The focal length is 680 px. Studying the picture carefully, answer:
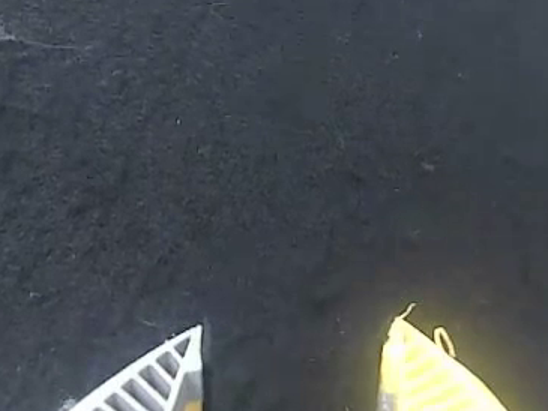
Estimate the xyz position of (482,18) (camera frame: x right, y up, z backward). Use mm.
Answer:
(93, 83, -311)

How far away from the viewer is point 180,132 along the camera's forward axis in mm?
244

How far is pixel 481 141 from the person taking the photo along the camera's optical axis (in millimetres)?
264

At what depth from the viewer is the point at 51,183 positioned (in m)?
0.224

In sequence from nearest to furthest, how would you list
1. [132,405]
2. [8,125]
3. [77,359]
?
[132,405] < [77,359] < [8,125]

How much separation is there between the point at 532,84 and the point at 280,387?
0.579 feet

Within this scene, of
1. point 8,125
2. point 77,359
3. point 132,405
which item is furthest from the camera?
point 8,125

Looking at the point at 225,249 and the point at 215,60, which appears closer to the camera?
the point at 225,249

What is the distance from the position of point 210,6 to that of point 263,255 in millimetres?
121

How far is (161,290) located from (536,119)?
0.549 feet

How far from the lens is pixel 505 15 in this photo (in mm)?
314

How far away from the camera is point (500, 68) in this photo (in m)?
0.292

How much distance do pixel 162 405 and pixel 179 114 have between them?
0.499ft

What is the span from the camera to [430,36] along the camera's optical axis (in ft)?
0.976

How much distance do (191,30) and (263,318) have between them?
12.9cm

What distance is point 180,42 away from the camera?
0.272 m

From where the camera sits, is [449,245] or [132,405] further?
[449,245]

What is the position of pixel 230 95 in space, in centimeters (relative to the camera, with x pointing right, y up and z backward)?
(-1.6, 4.1, -25.9)

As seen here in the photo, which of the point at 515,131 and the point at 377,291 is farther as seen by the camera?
the point at 515,131

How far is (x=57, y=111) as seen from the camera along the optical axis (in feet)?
0.794

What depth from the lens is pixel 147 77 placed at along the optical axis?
0.258 meters

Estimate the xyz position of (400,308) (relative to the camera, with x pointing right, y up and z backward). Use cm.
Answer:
(4.0, -3.2, -21.4)

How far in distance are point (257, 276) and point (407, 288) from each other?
0.160ft
